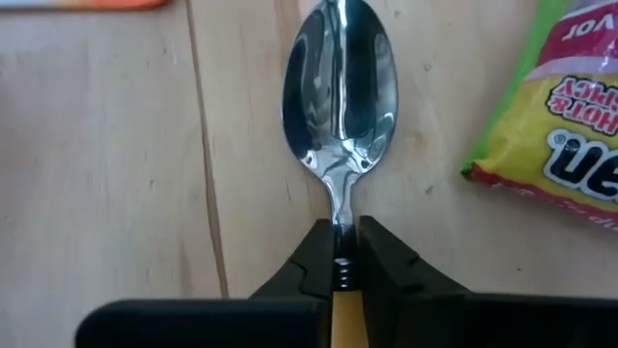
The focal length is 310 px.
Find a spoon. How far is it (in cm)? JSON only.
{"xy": [340, 101], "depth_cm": 9.7}
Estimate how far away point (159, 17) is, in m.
0.107
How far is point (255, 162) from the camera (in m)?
0.100
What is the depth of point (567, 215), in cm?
9.7
